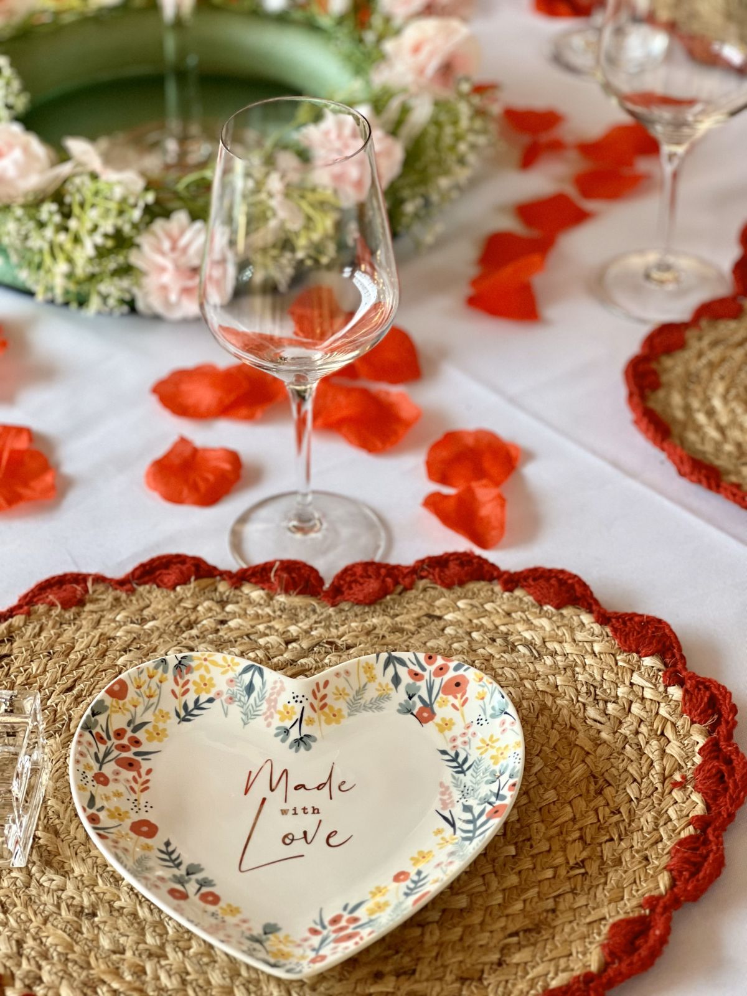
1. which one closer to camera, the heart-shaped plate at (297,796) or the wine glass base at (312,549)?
the heart-shaped plate
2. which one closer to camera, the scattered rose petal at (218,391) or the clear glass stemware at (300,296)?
the clear glass stemware
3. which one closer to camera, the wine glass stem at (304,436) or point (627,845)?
point (627,845)
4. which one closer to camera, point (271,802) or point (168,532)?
point (271,802)
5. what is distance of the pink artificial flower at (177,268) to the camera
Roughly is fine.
101 centimeters
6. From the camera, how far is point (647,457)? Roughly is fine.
96 centimeters
